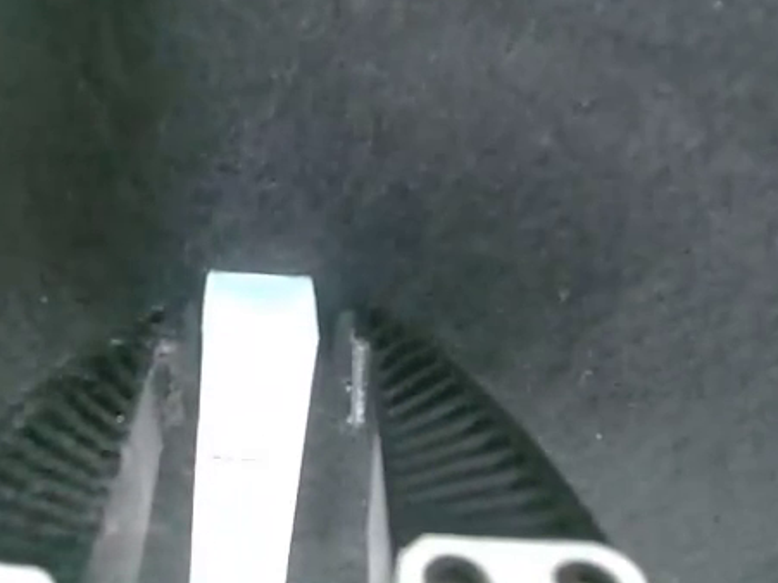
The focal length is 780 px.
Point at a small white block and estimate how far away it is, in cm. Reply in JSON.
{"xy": [249, 471], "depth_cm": 12.9}
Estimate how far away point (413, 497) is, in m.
0.090
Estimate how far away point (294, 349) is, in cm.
11.7
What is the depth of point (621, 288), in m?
0.123
